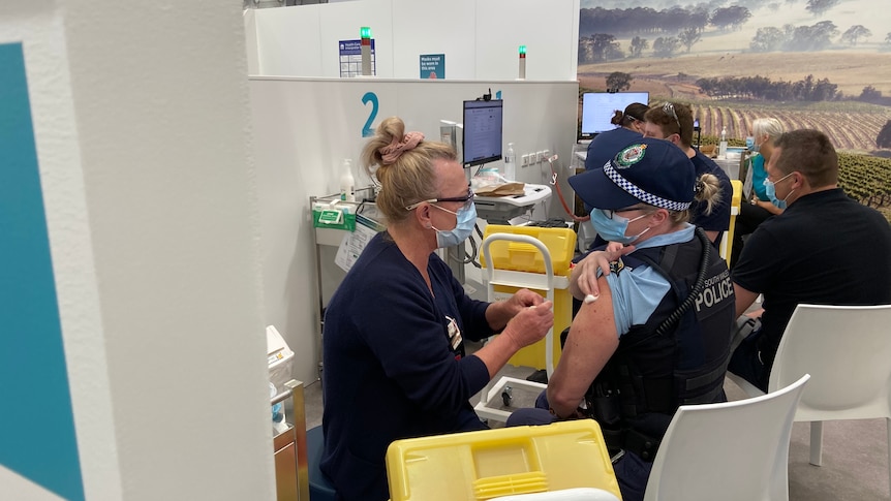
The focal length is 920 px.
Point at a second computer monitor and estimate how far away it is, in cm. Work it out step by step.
Position in the image: (483, 131)
Opposite edges: (480, 164), (485, 100)
Apparent size = √((485 - 480)² + (164 - 100)²) = 64 px
Real size ≈ 29.4 cm
Distance = focal length · real size / apparent size = 920 · 29.4 / 64 = 422.6 cm
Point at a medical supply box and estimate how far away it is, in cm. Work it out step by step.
Position in the image: (278, 358)
Opposite edges: (273, 325), (282, 390)
Apparent size = √((282 - 273)² + (390 - 325)²) = 66 px
Real size ≈ 14.3 cm
Distance = focal length · real size / apparent size = 920 · 14.3 / 66 = 199.3 cm
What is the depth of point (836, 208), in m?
2.645
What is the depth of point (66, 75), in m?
1.219
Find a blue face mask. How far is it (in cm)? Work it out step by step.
Position in the image: (614, 226)
Opposite edges: (591, 220), (645, 232)
Apparent size = √((645 - 591)² + (232 - 220)²) = 55 px
Real size ≈ 13.4 cm
Distance = focal length · real size / apparent size = 920 · 13.4 / 55 = 224.1 cm
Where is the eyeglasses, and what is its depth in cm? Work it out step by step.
Position in the image: (452, 198)
Opposite edges: (405, 207), (472, 197)
Apparent size = √((472 - 405)² + (207 - 197)²) = 68 px
Real size ≈ 16.9 cm
Distance = focal length · real size / apparent size = 920 · 16.9 / 68 = 228.6 cm
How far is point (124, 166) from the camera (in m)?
1.255
